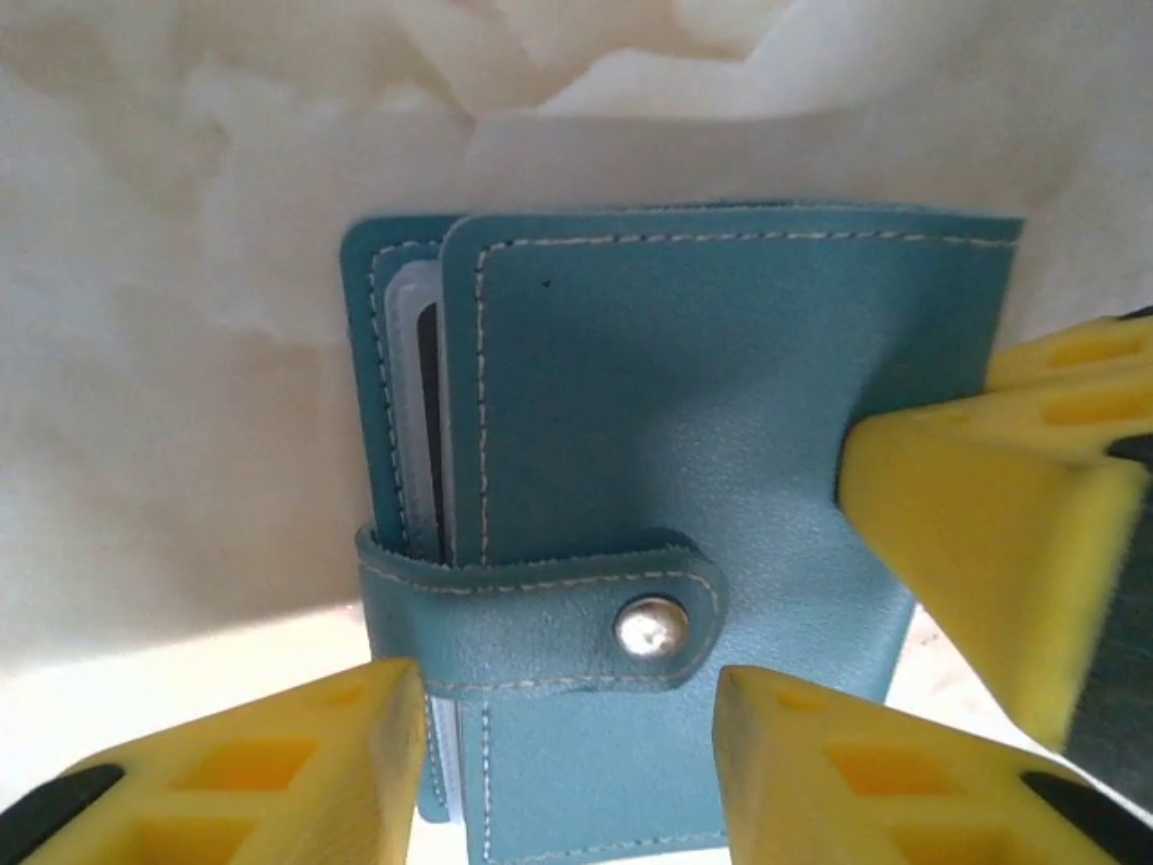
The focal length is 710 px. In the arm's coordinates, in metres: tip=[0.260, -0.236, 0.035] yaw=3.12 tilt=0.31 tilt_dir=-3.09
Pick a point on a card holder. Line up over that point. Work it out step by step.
Card holder: pixel (658, 370)
Spot straight below the gripper: (565, 683)
Error right in the picture ≈ 0.012 m
Error up in the picture ≈ 0.043 m
Picture right, in the arm's axes = (cos(yaw), sin(yaw)) = (cos(3.12), sin(3.12)) = (-1.000, 0.022)
Picture up, in the arm's axes = (-sin(yaw), cos(yaw)) = (-0.022, -1.000)
Move = error right × picture right + error up × picture up = 0.012 × (-1.000, 0.022) + 0.043 × (-0.022, -1.000) = (-0.013, -0.043) m
Goal = tip + move = (0.260, -0.236) + (-0.013, -0.043) = (0.247, -0.279) m
Distance to move = √((-0.013)² + (-0.043)²) = 0.045 m
Lined up before the move (within 0.02 m)? 0.045 ≥ 0.02, so no
